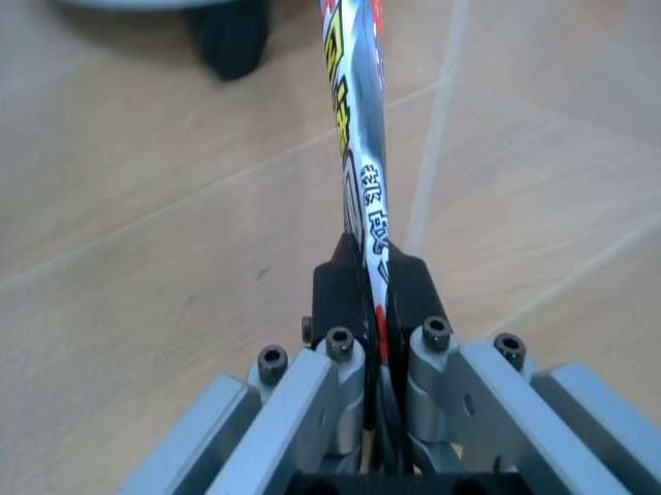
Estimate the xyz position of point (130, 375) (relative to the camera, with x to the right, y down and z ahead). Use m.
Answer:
(-0.122, 0.058, 0.207)

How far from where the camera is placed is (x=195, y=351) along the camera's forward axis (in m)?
0.213

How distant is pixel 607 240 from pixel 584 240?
0.059ft

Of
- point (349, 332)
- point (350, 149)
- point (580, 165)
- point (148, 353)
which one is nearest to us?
point (349, 332)

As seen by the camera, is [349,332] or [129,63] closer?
[349,332]

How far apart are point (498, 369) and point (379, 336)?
3.9 centimetres

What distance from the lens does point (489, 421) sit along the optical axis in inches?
2.69

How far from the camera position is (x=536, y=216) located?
251 millimetres

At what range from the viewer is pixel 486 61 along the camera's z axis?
1.030 ft

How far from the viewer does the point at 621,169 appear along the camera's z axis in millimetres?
268

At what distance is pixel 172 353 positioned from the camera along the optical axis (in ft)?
0.697

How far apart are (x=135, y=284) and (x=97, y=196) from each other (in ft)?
0.234

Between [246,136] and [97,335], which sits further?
[246,136]

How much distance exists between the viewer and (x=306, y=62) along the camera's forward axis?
31.0 centimetres

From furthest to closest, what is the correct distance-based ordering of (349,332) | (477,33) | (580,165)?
(477,33), (580,165), (349,332)

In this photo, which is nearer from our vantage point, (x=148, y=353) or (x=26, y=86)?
(x=148, y=353)

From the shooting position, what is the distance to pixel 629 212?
0.253 metres

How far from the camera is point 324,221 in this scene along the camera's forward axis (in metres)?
0.248

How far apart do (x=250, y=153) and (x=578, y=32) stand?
1.110ft

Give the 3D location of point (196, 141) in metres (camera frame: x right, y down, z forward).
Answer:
(-0.107, -0.068, 0.275)

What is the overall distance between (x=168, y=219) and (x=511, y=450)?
245mm

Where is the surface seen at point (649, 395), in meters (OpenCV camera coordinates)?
(0.199, 0.067, 0.204)

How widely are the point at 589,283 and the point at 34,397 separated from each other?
0.367 m
